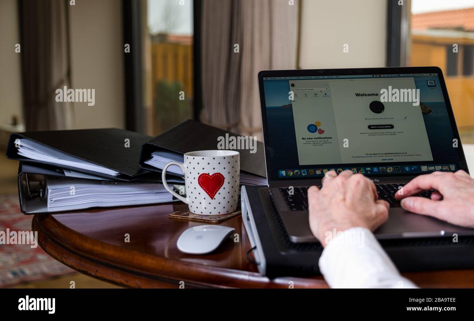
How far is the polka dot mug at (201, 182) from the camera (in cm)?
80.9
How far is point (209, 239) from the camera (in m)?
0.631
